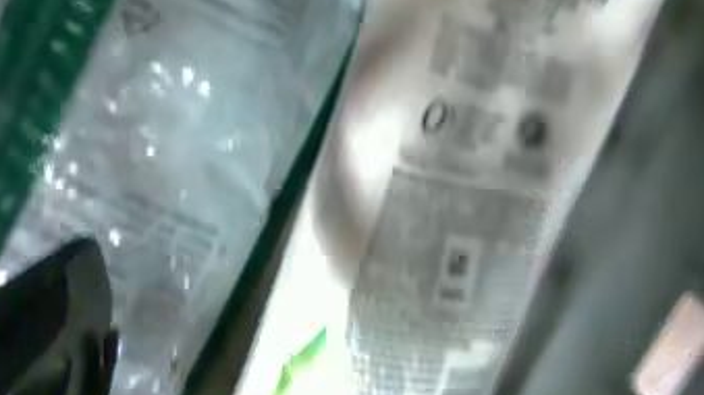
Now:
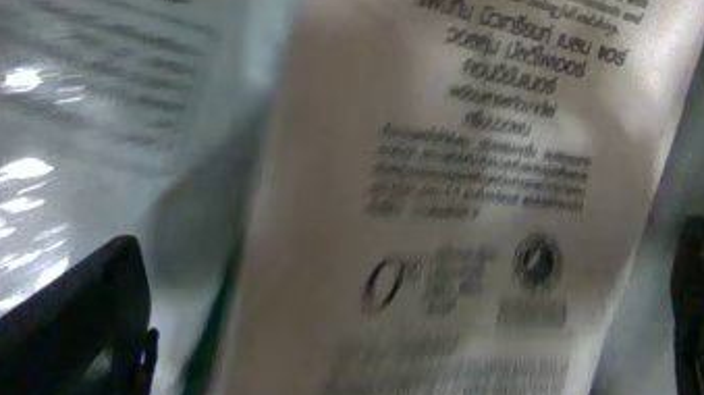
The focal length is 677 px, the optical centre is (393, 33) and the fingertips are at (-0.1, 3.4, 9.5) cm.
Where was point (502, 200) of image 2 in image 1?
[513, 84]
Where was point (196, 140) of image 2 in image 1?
[301, 34]
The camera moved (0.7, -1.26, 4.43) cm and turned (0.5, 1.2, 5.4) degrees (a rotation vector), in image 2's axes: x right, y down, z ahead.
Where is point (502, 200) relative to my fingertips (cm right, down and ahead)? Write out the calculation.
In image 1: (513, 84)
Lens distortion: small
Corrected for the turn = (513, 84) rotated by (-0.5, -1.2, -5.4) degrees = (503, 79)
Shift in y = 79 - 200 = -121 px
Pixels from centre = 79 - 33 = 46 px
Depth = (focal length * move down - pixels from centre * move ahead) / shift = (677 * (-1.26) - 46 * 4.43) / (-121) = (-853.02 - 203.78) / (-121) = -1056.8 / (-121) = 8.7 cm
Right of the camera = (x - centre x) * depth / focal length = (502 - 393) * 8.7 / 677 = 1.4 cm
Down from the camera = (y - centre y) * depth / focal length = (200 - 33) * 8.7 / 677 = 2.1 cm
From the fingertips = (right, down, depth) - fingertips = (1.4, 2.1, 8.7) - (-0.1, 3.4, 9.5) = (1.5, -1.3, -0.8) cm
Between the fingers? maybe
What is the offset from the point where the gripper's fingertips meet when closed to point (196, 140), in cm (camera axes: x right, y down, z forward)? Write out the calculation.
In image 1: (301, 34)
Lens distortion: small
Corrected for the turn = (301, 34) rotated by (-0.5, -1.2, -5.4) degrees = (287, 49)
Shift in x = 287 - 196 = 91 px
Pixels from centre = 287 - 393 = -106 px
Depth = (focal length * move right - pixels from centre * move ahead) / shift = (677 * 0.7 - (-106) * 4.43) / 91 = (473.9 - (-469.58)) / 91 = 943.48 / 91 = 10.4 cm
Right of the camera = (x - centre x) * depth / focal length = (196 - 393) * 10.4 / 677 = -3.0 cm
Down from the camera = (y - centre y) * depth / focal length = (140 - 33) * 10.4 / 677 = 1.6 cm
From the fingertips = (right, down, depth) - fingertips = (-3.0, 1.6, 10.4) - (-0.1, 3.4, 9.5) = (-2.9, -1.8, 0.9) cm
Between the fingers? no
